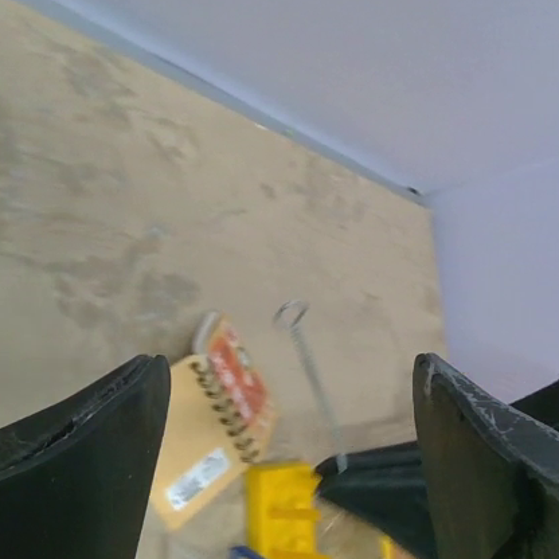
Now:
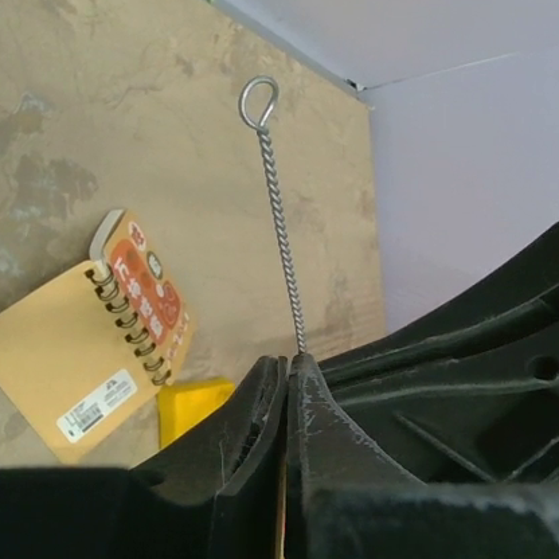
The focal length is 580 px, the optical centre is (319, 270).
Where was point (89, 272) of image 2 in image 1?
[193, 364]
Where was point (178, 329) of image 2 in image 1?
[263, 415]
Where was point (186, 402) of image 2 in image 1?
[269, 480]
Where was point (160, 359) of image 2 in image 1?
[249, 439]
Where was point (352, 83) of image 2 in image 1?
[413, 190]
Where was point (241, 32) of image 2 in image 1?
[313, 158]
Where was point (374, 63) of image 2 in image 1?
[432, 173]
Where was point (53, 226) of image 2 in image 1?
[165, 327]
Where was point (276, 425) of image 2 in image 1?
on the gripper
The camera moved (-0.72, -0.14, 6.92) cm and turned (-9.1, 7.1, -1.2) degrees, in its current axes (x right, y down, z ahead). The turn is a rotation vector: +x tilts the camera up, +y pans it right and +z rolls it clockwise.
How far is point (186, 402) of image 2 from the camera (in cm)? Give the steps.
Match in image 1: (269, 480)
Lens distortion: small
With the camera's turn undone = (269, 480) rotated by (9.1, -7.1, 1.2) degrees = (196, 382)
Disparity in y = 382 - 402 = -20 px
Pixels from centre = 382 - 270 = 112 px
Depth = (focal length * move down - pixels from centre * move ahead) / disparity = (580 * (-0.14) - 112 * 6.92) / (-20) = (-81.2 - 775.04) / (-20) = -856.24 / (-20) = 42.8 cm
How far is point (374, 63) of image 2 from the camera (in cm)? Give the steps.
Match in image 1: (432, 173)
Lens distortion: small
With the camera's turn undone = (432, 173) rotated by (9.1, -7.1, 1.2) degrees = (365, 79)
Disparity in y = 79 - 63 = 16 px
Pixels from centre = 79 - 270 = -191 px
Depth = (focal length * move down - pixels from centre * move ahead) / disparity = (580 * (-0.14) - (-191) * 6.92) / 16 = (-81.2 - (-1321.72)) / 16 = 1240.52 / 16 = 77.5 cm
